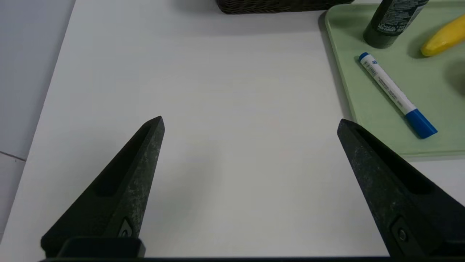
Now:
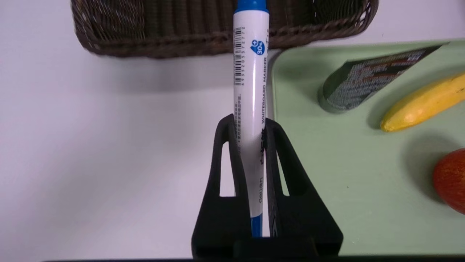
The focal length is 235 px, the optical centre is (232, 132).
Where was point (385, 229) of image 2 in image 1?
[448, 129]
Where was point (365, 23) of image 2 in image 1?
out of view
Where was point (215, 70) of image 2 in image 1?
[278, 21]
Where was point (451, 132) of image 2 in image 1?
out of view
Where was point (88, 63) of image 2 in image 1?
[166, 16]
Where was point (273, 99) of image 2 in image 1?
[328, 40]
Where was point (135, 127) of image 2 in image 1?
[211, 59]
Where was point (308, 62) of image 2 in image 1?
[351, 16]
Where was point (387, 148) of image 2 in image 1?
[429, 71]
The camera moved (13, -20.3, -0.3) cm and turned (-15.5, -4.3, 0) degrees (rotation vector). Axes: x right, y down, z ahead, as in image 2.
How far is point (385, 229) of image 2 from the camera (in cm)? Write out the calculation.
Match in image 1: (448, 129)
Lens distortion: small
Without the rotation = (448, 129) rotated by (15.5, 4.3, 0) degrees = (494, 61)
Disparity in y = 61 - 229 = -168 px
Pixels from centre = 61 - 132 = -71 px
Depth = (focal length × move down - pixels from centre × move ahead) / disparity = (235 × (-20.3) - (-71) × (-0.3)) / (-168) = (-4770.5 - 21.3) / (-168) = -4791.8 / (-168) = 28.5 cm
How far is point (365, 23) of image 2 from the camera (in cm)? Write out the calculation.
Match in image 1: out of view, so can't triangulate
Estimated depth ≈ 21.9 cm
